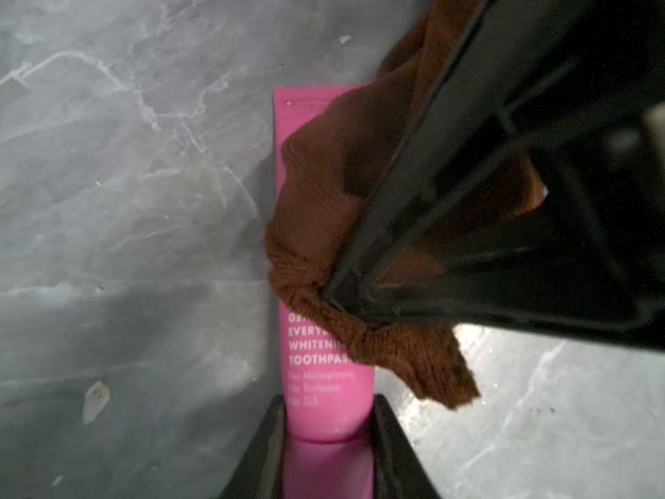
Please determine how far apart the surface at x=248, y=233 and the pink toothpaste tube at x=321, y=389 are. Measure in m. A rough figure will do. It comes to 0.06 metres.
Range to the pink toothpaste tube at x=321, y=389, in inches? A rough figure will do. The camera is 3 inches from the pink toothpaste tube at x=321, y=389.
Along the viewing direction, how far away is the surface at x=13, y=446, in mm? About 99 millimetres from the camera.
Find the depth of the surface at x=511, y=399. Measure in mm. 108 millimetres, roughly.
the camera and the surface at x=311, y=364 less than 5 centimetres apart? No
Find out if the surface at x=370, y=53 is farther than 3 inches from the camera Yes
